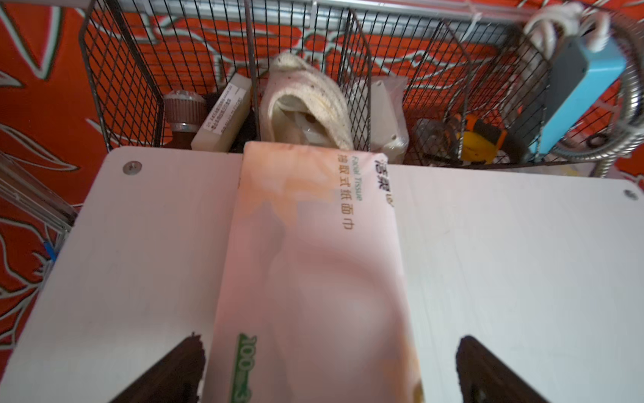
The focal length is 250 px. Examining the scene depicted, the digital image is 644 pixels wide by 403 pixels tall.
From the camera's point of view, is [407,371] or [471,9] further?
[471,9]

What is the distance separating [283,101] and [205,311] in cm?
16.0

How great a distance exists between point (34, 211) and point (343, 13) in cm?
60.2

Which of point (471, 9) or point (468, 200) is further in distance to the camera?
point (471, 9)

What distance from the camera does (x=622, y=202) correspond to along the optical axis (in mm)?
251

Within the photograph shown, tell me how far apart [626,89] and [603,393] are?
0.863 ft

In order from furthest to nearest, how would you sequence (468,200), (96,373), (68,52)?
(68,52), (468,200), (96,373)

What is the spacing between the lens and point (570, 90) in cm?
26.0

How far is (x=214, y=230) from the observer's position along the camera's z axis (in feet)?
0.562

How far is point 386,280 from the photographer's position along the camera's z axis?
0.121 meters

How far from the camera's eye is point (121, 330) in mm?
137

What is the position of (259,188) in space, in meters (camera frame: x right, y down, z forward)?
(-0.032, -0.006, 0.132)

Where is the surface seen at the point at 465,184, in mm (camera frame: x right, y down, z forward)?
(130, -14, 229)

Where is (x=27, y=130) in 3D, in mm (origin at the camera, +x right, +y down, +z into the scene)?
(-420, -94, 370)

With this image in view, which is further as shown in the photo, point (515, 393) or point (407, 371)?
point (407, 371)

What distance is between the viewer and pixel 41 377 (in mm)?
124

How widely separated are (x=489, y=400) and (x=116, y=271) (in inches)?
7.34

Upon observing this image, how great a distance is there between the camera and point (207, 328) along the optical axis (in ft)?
0.470

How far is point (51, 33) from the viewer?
279 mm

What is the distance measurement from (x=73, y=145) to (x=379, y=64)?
0.481 m

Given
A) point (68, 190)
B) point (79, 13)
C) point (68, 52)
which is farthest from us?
point (68, 190)

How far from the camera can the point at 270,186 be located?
0.133 metres

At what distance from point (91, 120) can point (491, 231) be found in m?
0.516
